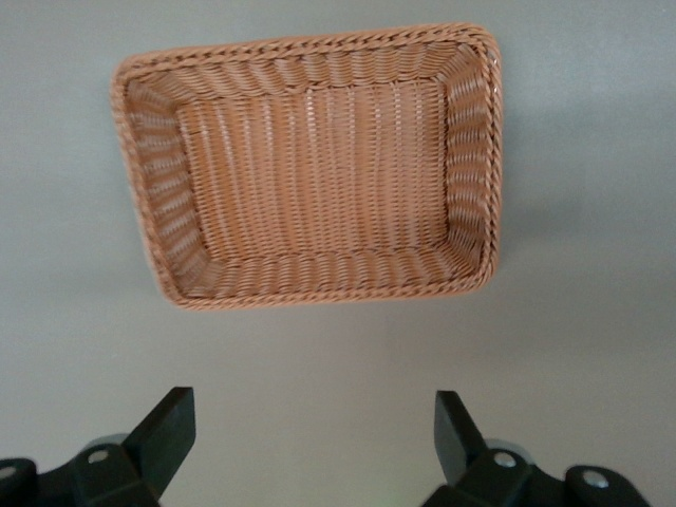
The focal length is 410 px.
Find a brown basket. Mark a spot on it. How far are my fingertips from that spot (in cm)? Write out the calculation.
Where the fingertips would meet: pixel (315, 412), depth ≈ 16.4 cm
Brown basket: pixel (306, 169), depth ≈ 43.3 cm
Ahead = object depth - fingertip depth = 43.3 - 16.4 = 26.9 cm
Right of the fingertips ≈ -2.6 cm
Down from the fingertips ≈ -15.6 cm
Total distance = sqrt(ahead^2 + right^2 + down^2) = sqrt(26.9^2 + (-2.6)^2 + (-15.6)^2) = 31.2 cm
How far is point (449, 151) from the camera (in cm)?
41.7
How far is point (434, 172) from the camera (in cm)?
42.7
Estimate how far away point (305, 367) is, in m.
0.514
